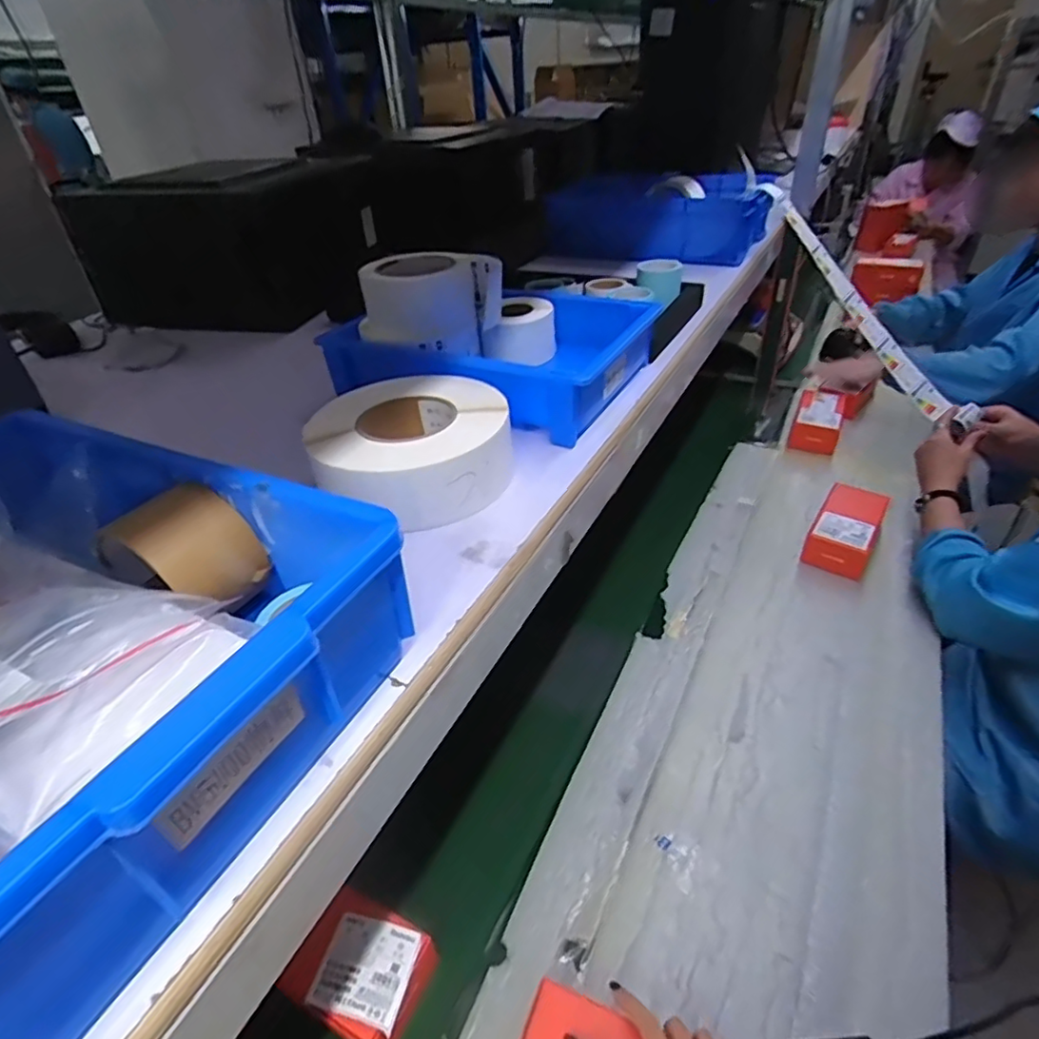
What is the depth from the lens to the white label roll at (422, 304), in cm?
63.3
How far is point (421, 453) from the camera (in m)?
0.464
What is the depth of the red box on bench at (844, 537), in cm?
105.9
